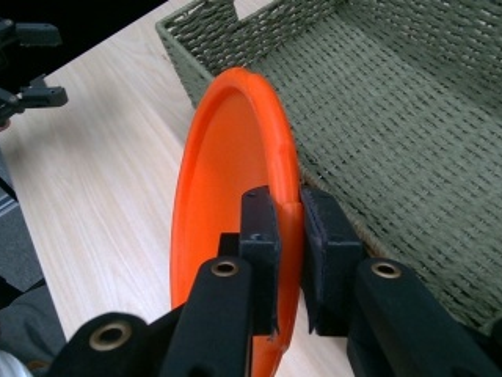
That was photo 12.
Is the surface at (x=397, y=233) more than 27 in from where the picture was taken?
Nope.
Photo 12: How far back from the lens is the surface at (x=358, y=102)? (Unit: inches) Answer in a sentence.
The surface at (x=358, y=102) is at a depth of 15.2 in.
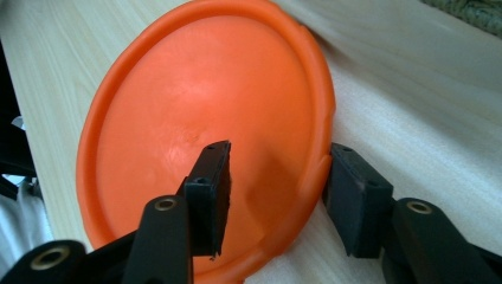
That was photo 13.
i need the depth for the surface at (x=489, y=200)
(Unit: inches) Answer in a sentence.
Along the camera's viewing axis, the surface at (x=489, y=200) is 3.4 in out.
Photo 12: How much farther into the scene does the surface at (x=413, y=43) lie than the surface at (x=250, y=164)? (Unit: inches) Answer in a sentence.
The offset in depth of the surface at (x=413, y=43) relative to the surface at (x=250, y=164) is 9.0 in.
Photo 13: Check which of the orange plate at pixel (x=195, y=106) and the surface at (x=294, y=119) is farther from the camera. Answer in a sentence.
Looking at the orange plate at pixel (x=195, y=106) and the surface at (x=294, y=119), the one further back is the orange plate at pixel (x=195, y=106).
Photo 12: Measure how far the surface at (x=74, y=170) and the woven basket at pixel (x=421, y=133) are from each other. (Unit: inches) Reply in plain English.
Straight-line distance, the surface at (x=74, y=170) to the woven basket at pixel (x=421, y=133): 16.3 in.
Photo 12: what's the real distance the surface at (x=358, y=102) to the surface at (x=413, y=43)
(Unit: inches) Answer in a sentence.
In the real scene, the surface at (x=358, y=102) and the surface at (x=413, y=43) are separated by 4.3 in, point to point.
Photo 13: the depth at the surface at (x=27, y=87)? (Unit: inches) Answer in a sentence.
The camera sees the surface at (x=27, y=87) at a depth of 10.0 in.
